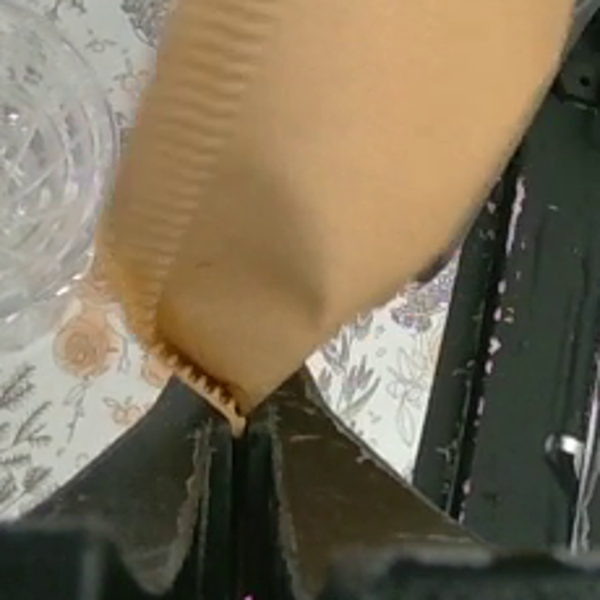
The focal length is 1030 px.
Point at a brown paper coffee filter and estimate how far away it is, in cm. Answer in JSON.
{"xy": [363, 40], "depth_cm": 9.3}
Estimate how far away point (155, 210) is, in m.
0.100
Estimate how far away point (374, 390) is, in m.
0.527
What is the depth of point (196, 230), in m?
0.099
